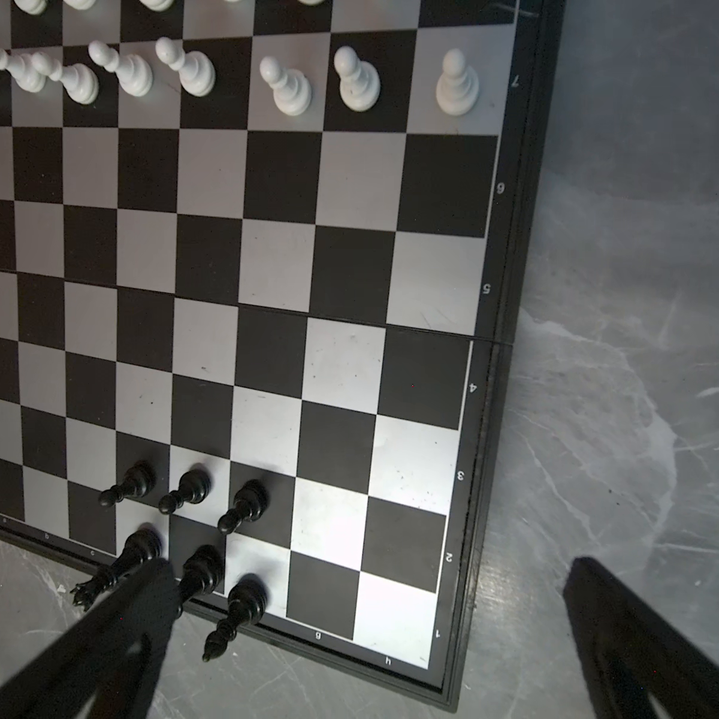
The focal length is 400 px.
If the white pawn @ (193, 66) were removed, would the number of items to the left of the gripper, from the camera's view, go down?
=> yes
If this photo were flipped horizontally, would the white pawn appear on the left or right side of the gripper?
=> right
